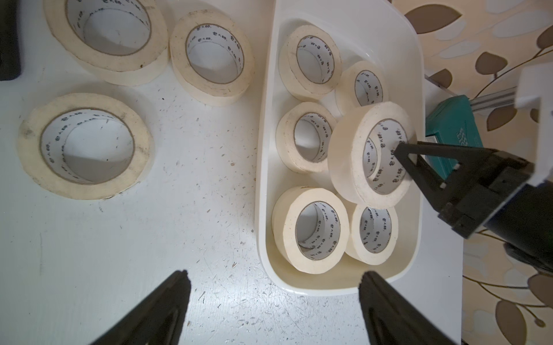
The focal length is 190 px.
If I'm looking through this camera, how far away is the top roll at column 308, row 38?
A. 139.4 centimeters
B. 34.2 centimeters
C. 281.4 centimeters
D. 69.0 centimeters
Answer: B
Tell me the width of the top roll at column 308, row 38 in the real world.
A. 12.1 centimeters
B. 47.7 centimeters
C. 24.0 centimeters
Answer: A
